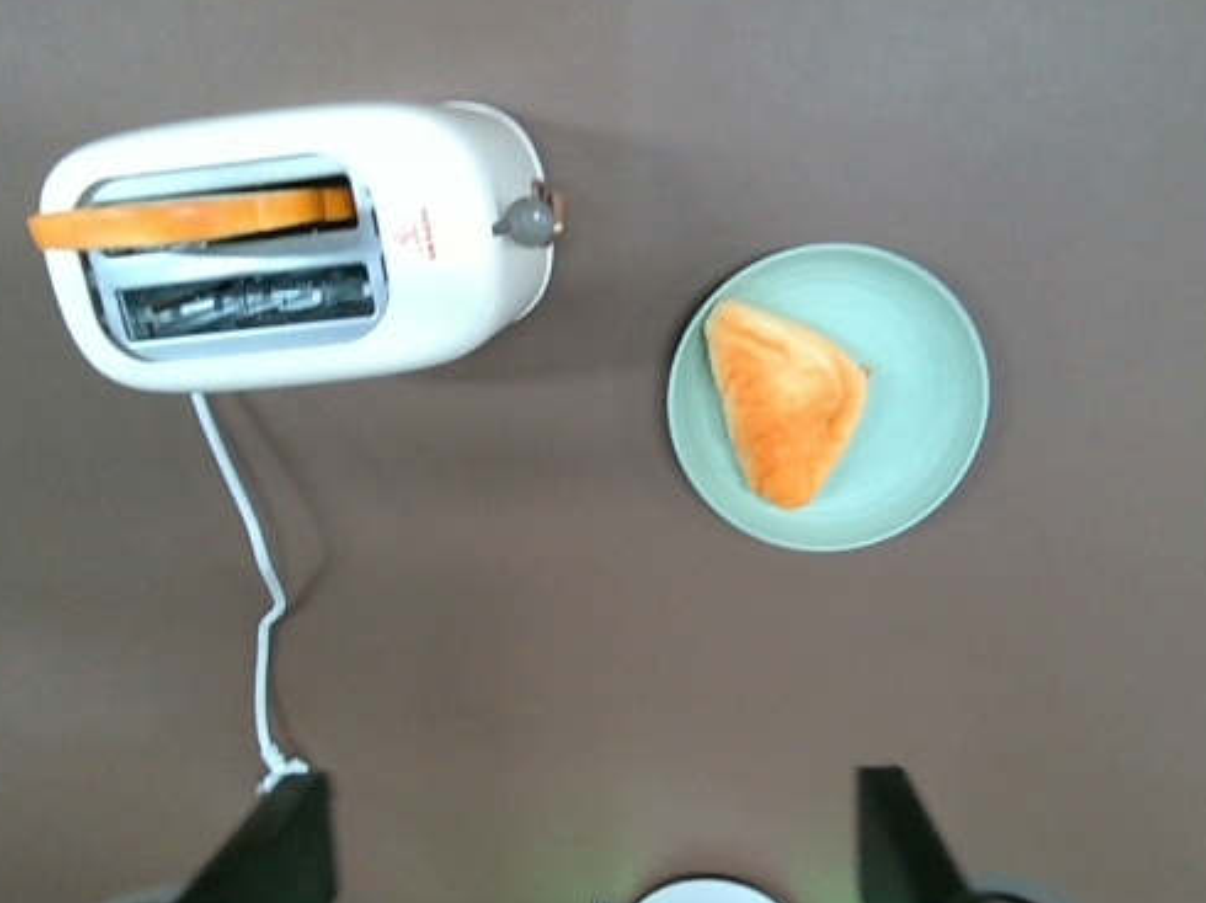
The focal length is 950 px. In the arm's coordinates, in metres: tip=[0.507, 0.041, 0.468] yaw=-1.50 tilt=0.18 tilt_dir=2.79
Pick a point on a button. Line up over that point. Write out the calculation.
Button: at (525, 220)
Where the gripper would land: (705, 312)
Gap right in the picture ≈ -0.082 m
Gap up in the picture ≈ 0.065 m
Picture right, in the arm's axes = (cos(yaw), sin(yaw)) = (cos(-1.50), sin(-1.50)) = (0.071, -0.997)
Picture up, in the arm's axes = (-sin(yaw), cos(yaw)) = (0.997, 0.071)
Move = gap right · picture right + gap up · picture up = -0.082 · (0.071, -0.997) + 0.065 · (0.997, 0.071) = (0.059, 0.086) m
New position = tip + move = (0.507, 0.041) + (0.059, 0.086) = (0.566, 0.127) m
Distance to move = √(0.059² + 0.086²) = 0.104 m
Lined up before moving (within 0.02 m)? 0.104 ≥ 0.02, so no
